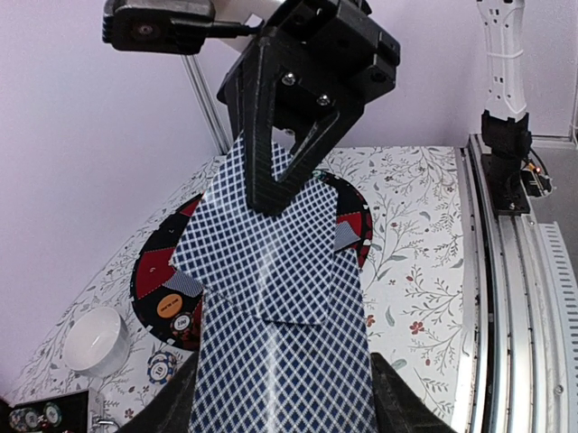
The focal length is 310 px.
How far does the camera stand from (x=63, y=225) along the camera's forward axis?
0.527m

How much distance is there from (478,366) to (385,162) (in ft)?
1.540

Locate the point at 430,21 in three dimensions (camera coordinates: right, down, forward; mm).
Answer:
(318, -423, 540)

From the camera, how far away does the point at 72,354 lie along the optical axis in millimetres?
355

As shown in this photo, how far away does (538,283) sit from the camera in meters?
0.309

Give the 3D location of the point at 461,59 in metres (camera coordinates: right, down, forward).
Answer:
(0.397, -0.347, 0.566)

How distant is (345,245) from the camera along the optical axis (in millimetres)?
473

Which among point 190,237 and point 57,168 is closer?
point 190,237

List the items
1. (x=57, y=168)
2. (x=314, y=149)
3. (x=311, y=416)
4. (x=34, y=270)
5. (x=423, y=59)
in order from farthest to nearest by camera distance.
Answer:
(x=423, y=59)
(x=57, y=168)
(x=34, y=270)
(x=314, y=149)
(x=311, y=416)

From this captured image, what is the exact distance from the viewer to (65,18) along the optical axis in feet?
1.496

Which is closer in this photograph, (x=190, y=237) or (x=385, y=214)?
(x=190, y=237)

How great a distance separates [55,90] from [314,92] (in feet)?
2.056

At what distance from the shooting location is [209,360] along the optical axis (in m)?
0.082

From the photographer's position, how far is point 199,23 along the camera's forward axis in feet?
0.401

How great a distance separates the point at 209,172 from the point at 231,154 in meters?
0.758

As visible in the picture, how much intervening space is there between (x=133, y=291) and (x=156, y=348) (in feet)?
0.519

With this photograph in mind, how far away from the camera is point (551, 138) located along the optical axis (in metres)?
0.551

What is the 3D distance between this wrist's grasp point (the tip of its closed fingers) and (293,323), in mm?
16

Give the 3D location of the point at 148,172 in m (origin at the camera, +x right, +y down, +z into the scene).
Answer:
(-0.355, -0.102, 0.734)

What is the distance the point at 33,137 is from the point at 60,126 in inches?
2.63

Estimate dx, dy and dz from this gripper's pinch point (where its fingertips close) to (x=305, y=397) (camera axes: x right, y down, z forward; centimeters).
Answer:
(0.5, 0.2, -1.6)

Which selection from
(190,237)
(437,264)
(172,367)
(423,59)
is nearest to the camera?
(190,237)

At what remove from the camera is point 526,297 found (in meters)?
0.309

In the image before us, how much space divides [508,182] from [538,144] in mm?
250

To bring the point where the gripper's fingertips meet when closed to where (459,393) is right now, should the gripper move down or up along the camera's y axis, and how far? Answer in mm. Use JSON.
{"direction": "down", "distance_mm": 143}

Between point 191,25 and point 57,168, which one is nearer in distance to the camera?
point 191,25

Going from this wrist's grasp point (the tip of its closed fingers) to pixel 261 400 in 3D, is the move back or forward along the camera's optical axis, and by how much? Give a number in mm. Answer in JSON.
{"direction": "back", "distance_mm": 17}
